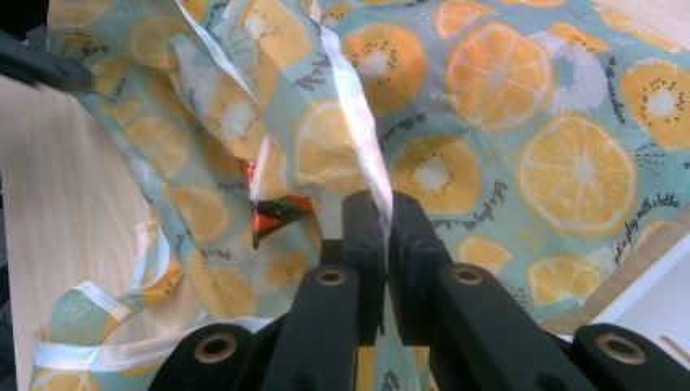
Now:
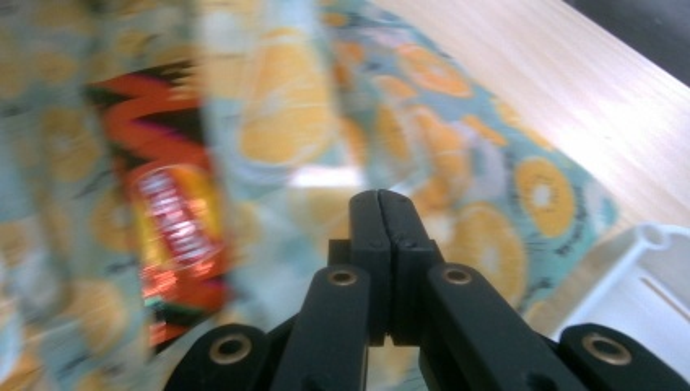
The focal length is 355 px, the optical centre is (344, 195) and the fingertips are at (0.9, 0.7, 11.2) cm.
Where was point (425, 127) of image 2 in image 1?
[503, 43]
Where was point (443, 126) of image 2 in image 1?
[524, 38]
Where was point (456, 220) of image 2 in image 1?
[540, 133]
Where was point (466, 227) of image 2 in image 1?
[553, 139]
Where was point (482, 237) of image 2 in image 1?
[575, 148]
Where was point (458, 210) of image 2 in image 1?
[542, 122]
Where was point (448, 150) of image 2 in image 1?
[530, 62]
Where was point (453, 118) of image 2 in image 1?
[536, 29]
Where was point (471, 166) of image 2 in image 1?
[559, 77]
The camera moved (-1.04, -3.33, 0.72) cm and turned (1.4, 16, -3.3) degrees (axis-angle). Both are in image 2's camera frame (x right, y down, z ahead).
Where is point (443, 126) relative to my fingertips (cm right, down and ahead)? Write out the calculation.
Same point in image 1: (524, 38)
Lens distortion: small
With the camera's turn undone = (524, 38) rotated by (-1.4, -16, 3.3) degrees = (419, 69)
Shift in y = 69 - 126 = -57 px
Pixels from centre = 69 - 195 = -126 px
Depth = (focal length * move down - pixels from centre * move ahead) / shift = (355 * (-3.33) - (-126) * 0.72) / (-57) = (-1182.15 - (-90.72)) / (-57) = -1091.43 / (-57) = 19.1 cm
Right of the camera = (x - centre x) * depth / focal length = (443 - 344) * 19.1 / 355 = 5.3 cm
Down from the camera = (y - centre y) * depth / focal length = (126 - 195) * 19.1 / 355 = -3.7 cm
From the fingertips = (right, down, depth) - fingertips = (5.3, -3.7, 19.1) - (0.9, 0.7, 11.2) = (4.4, -4.4, 7.9) cm
If I closed now, would that point be between the fingertips? no
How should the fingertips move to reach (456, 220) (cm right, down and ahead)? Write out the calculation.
Same point in image 1: (540, 133)
Lens distortion: small
With the camera's turn undone = (540, 133) rotated by (-1.4, -16, 3.3) degrees = (427, 155)
Shift in y = 155 - 220 = -65 px
Pixels from centre = 155 - 195 = -40 px
Depth = (focal length * move down - pixels from centre * move ahead) / shift = (355 * (-3.33) - (-40) * 0.72) / (-65) = (-1182.15 - (-28.8)) / (-65) = -1153.35 / (-65) = 17.7 cm
Right of the camera = (x - centre x) * depth / focal length = (456 - 344) * 17.7 / 355 = 5.6 cm
Down from the camera = (y - centre y) * depth / focal length = (220 - 195) * 17.7 / 355 = 1.2 cm
From the fingertips = (right, down, depth) - fingertips = (5.6, 1.2, 17.7) - (0.9, 0.7, 11.2) = (4.7, 0.5, 6.5) cm
If I closed now, would that point be between the fingertips? no
